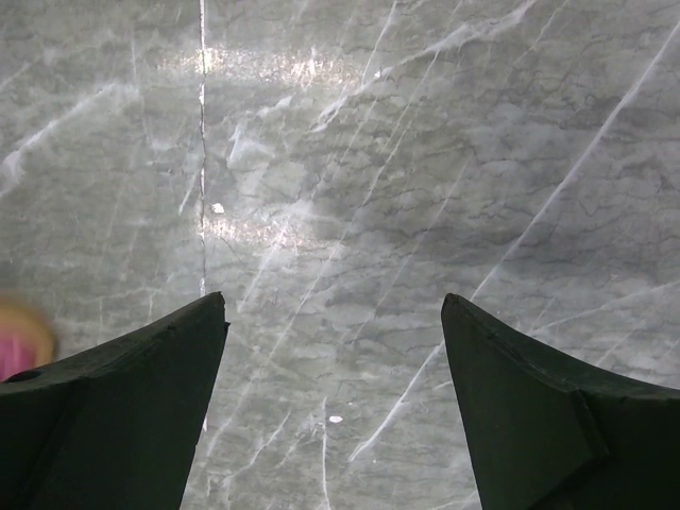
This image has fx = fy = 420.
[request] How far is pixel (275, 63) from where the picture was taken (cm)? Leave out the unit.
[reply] 19
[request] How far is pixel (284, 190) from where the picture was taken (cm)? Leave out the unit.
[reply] 21
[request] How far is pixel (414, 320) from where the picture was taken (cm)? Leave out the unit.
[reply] 22
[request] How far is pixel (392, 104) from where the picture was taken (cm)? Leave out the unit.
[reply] 19
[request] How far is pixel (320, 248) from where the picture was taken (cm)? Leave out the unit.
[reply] 22
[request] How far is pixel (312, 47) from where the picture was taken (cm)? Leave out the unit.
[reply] 19
